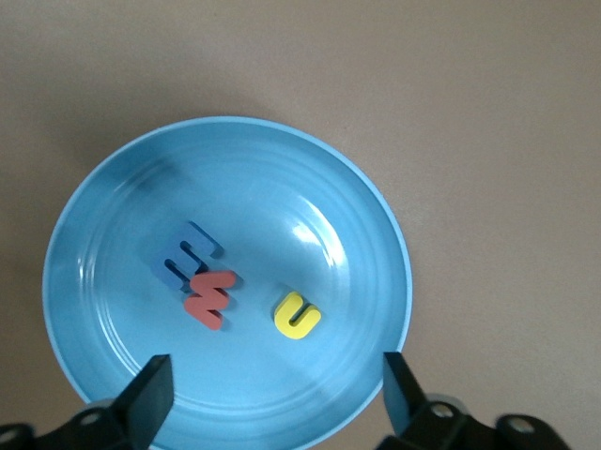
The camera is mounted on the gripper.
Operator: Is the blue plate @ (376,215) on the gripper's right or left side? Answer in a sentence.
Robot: To bring the tool in line with the blue plate, nudge it right.
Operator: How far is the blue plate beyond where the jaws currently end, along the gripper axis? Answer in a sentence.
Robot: Depth-wise, along the approach, the blue plate lies in front of the fingers by 4.3 centimeters.
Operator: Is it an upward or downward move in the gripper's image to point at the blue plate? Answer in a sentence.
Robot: In image space, the end effector points at the blue plate after moving up.
